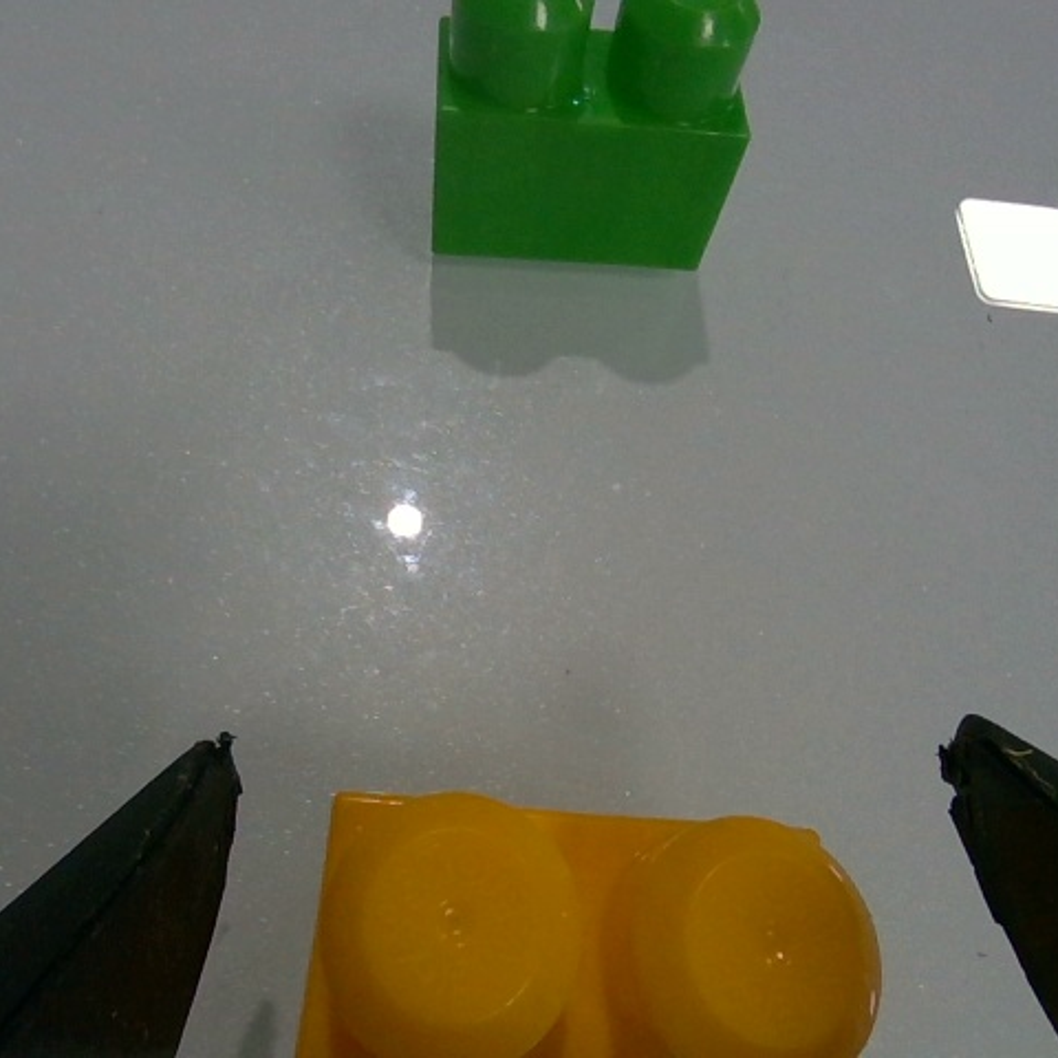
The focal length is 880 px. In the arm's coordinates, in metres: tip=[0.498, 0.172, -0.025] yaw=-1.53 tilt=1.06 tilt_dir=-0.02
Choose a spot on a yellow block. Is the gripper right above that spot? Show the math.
Yellow block: at (589, 929)
Spot straight below the gripper: (499, 836)
Gap right in the image ≈ 0.002 m
Gap up in the image ≈ -0.021 m
Image right, in the arm's axes = (cos(yaw), sin(yaw)) = (cos(-1.53), sin(-1.53)) = (0.041, -0.999)
Image up, in the arm's axes = (-sin(yaw), cos(yaw)) = (0.999, 0.041)
Move = gap right × image right + gap up × image up = 0.002 × (0.041, -0.999) + (-0.021) × (0.999, 0.041) = (-0.021, -0.003) m
Goal = tip + move = (0.498, 0.172) + (-0.021, -0.003) = (0.477, 0.169) m
Distance to move = √((-0.021)² + (-0.003)²) = 0.021 m
Lined up (within 0.02 m)? 0.021 ≥ 0.02, so no
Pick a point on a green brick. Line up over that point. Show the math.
Green brick: at (589, 133)
Spot straight below the gripper: (499, 836)
Gap right in the image ≈ 0.011 m
Gap up in the image ≈ 0.126 m
Image right, in the arm's axes = (cos(yaw), sin(yaw)) = (cos(-1.53), sin(-1.53)) = (0.041, -0.999)
Image up, in the arm's axes = (-sin(yaw), cos(yaw)) = (0.999, 0.041)
Move = gap right × image right + gap up × image up = 0.011 × (0.041, -0.999) + 0.126 × (0.999, 0.041) = (0.126, -0.006) m
Goal = tip + move = (0.498, 0.172) + (0.126, -0.006) = (0.624, 0.166) m
Distance to move = √(0.126² + (-0.006)²) = 0.126 m
Lined up already (within 0.02 m)? 0.126 ≥ 0.02, so no
